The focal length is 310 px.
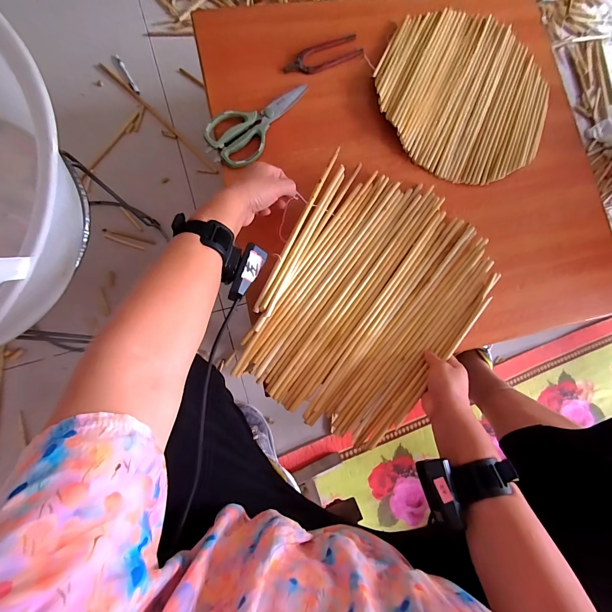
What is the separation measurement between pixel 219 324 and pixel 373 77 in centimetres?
59.4

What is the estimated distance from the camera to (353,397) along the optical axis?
0.488 m

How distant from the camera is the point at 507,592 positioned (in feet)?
0.939

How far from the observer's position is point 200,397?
357 millimetres

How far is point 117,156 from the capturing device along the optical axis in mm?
757

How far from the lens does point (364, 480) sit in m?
0.703

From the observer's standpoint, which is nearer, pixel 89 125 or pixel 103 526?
pixel 103 526

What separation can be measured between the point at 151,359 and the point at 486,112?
70.8cm

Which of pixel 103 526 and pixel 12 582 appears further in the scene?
pixel 103 526

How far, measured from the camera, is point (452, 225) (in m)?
0.543

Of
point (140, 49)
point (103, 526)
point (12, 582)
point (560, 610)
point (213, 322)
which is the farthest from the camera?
point (140, 49)

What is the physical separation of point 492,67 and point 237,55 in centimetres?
49.0

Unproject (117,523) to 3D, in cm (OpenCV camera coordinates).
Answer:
(-9.6, 11.1, 15.6)

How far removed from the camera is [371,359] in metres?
0.495

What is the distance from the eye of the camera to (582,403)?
0.780 meters

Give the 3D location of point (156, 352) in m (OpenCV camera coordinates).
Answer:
(-0.120, 0.037, 0.244)

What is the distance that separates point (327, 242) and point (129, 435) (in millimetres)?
402

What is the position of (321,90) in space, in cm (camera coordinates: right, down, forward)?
(2.7, -39.1, 55.5)

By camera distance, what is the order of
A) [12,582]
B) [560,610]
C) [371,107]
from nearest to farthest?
[12,582]
[560,610]
[371,107]

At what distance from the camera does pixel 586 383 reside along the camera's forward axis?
0.791 metres

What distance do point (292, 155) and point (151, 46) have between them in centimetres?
63.5

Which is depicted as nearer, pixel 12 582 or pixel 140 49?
pixel 12 582

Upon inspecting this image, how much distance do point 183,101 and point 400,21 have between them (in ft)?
1.772
